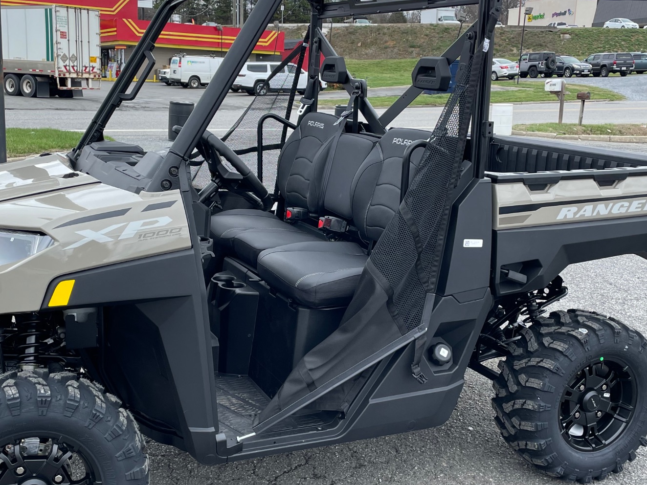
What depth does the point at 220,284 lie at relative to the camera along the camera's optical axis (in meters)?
3.50

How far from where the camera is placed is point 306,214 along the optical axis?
14.6 ft

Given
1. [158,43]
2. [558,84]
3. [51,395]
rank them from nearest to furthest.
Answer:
[51,395] → [158,43] → [558,84]

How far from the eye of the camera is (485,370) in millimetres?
3826

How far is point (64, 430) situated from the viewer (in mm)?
2583

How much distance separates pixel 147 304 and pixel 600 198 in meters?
1.94

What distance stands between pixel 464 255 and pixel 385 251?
0.31m

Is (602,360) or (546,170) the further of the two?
(546,170)

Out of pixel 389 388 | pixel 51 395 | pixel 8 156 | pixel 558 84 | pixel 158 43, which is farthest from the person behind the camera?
pixel 558 84

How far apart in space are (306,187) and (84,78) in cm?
2471

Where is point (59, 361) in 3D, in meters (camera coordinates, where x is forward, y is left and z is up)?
(2.94, 0.98, -0.44)

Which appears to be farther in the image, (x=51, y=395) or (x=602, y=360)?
(x=602, y=360)

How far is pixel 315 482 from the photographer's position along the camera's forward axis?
3435 millimetres

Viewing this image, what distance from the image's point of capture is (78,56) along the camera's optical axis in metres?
26.7

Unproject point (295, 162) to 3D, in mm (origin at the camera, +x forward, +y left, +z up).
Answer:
(4530, 158, 450)

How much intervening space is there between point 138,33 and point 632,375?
306 cm

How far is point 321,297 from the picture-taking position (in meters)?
3.13

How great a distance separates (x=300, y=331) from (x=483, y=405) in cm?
160

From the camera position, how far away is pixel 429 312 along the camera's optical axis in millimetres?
3087

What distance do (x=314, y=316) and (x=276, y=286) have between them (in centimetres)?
22

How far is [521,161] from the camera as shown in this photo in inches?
172

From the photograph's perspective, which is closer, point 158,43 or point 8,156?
point 158,43

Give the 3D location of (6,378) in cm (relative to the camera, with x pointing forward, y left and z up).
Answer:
(260, 105, -45)
